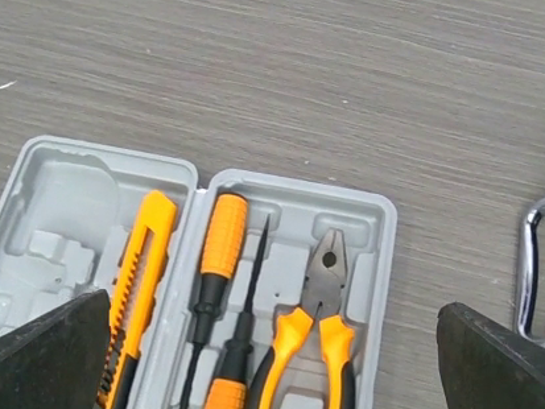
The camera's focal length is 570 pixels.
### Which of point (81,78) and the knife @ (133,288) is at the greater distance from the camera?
point (81,78)

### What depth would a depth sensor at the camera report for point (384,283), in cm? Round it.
34

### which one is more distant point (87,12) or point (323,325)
point (87,12)

